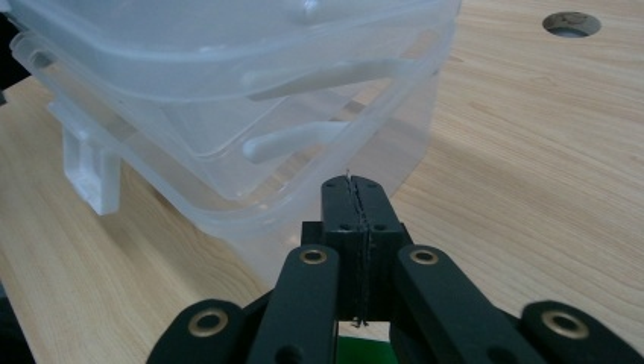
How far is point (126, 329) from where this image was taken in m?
0.21

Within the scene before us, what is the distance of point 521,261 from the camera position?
0.20 m

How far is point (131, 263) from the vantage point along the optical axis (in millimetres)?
243

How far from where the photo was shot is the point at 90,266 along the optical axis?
0.25 metres

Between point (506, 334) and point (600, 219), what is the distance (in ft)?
0.70

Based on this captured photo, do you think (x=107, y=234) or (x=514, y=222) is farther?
(x=107, y=234)

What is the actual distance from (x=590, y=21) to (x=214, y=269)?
1.379ft

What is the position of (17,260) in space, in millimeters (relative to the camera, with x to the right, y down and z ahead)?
(-244, 63, 263)

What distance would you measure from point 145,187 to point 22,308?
11.8 centimetres

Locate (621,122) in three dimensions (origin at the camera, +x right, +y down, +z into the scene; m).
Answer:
(0.228, -0.045, 0.249)

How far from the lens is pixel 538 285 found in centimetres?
18.9

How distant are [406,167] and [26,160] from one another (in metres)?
0.39

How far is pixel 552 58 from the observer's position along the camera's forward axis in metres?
0.30

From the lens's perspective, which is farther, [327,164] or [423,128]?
[423,128]

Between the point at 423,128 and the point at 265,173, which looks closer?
the point at 423,128

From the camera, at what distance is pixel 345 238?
0.270ft

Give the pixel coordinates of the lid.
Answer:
[189,46]

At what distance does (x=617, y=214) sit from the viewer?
20.7cm
